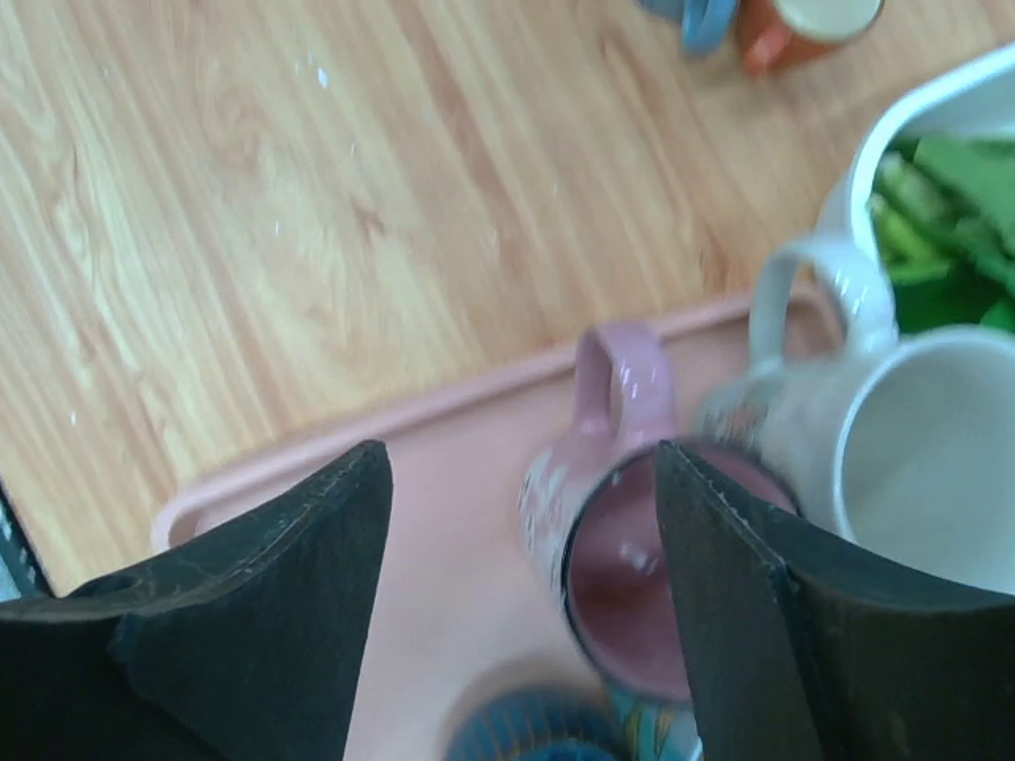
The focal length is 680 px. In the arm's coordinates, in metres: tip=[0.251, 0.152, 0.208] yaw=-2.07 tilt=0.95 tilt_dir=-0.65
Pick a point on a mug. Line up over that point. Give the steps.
Mug: at (920, 432)
Going straight down, the gripper lands at: (446, 435)
Offset right in the image ~ 0.188 m
Offset up in the image ~ 0.001 m
Image right, in the arm's axes = (cos(yaw), sin(yaw)) = (cos(-2.07), sin(-2.07)) = (-0.479, -0.878)
Image up, in the arm's axes = (-sin(yaw), cos(yaw)) = (0.878, -0.479)
Move = offset right * image right + offset up * image up = 0.188 * (-0.479, -0.878) + 0.001 * (0.878, -0.479) = (-0.089, -0.166) m
Goal = tip + move = (0.251, 0.152) + (-0.089, -0.166) = (0.162, -0.014) m
Length of the move = sqrt((-0.089)**2 + (-0.166)**2) = 0.188 m
Lined up before the move (within 0.02 m)? 0.188 >= 0.02, so no
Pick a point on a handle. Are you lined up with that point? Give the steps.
Handle: at (622, 365)
Going straight down, the gripper lands at: (446, 435)
Offset right in the image ~ 0.051 m
Offset up in the image ~ 0.026 m
Image right, in the arm's axes = (cos(yaw), sin(yaw)) = (cos(-2.07), sin(-2.07)) = (-0.479, -0.878)
Image up, in the arm's axes = (-sin(yaw), cos(yaw)) = (0.878, -0.479)
Move = offset right * image right + offset up * image up = 0.051 * (-0.479, -0.878) + 0.026 * (0.878, -0.479) = (-0.002, -0.057) m
Goal = tip + move = (0.251, 0.152) + (-0.002, -0.057) = (0.249, 0.095) m
Length of the move = sqrt((-0.002)**2 + (-0.057)**2) = 0.057 m
Lined up (within 0.02 m)? 0.057 >= 0.02, so no
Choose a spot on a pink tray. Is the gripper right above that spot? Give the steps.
Pink tray: at (468, 638)
Going straight down, the gripper lands at: (446, 435)
Offset right in the image ~ 0.011 m
Offset up in the image ~ -0.097 m
Image right, in the arm's axes = (cos(yaw), sin(yaw)) = (cos(-2.07), sin(-2.07)) = (-0.479, -0.878)
Image up, in the arm's axes = (-sin(yaw), cos(yaw)) = (0.878, -0.479)
Move = offset right * image right + offset up * image up = 0.011 * (-0.479, -0.878) + (-0.097) * (0.878, -0.479) = (-0.090, 0.037) m
Goal = tip + move = (0.251, 0.152) + (-0.090, 0.037) = (0.161, 0.189) m
Length of the move = sqrt((-0.090)**2 + 0.037**2) = 0.097 m
Lined up (within 0.02 m)? 0.097 >= 0.02, so no
